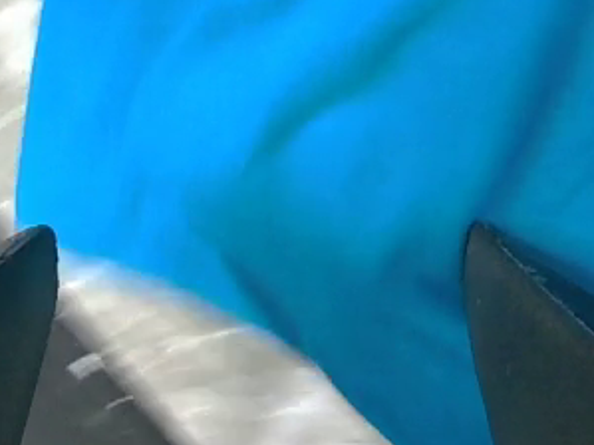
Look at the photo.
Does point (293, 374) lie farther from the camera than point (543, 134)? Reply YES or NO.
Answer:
YES
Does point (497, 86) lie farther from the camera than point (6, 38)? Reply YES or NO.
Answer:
NO
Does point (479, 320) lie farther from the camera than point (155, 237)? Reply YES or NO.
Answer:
NO
